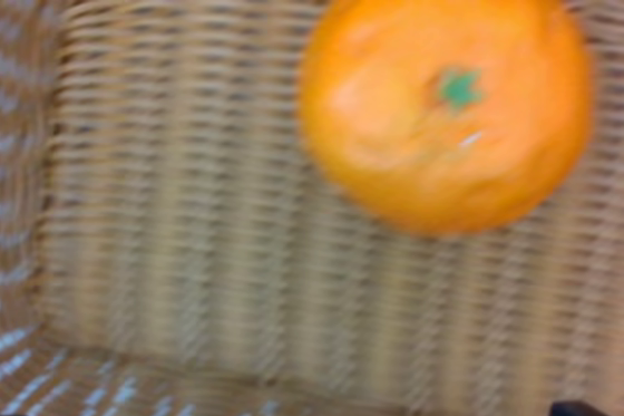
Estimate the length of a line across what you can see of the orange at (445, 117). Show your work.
Real size ≈ 6.7 cm
Edges: (299, 117), (588, 117)
Size in the image = 588 - 299 = 289 px
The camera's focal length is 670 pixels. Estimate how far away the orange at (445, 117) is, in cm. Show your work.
Distance from the camera = focal length × real size / size in the image = 670 × 6.7 / 289 = 15.5 cm
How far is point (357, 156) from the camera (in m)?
0.16
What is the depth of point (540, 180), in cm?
15.5
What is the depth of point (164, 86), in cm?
21.2
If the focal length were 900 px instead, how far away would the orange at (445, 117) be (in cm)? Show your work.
Distance from the camera = focal length × real size / size in the image = 900 × 6.7 / 289 = 20.9 cm
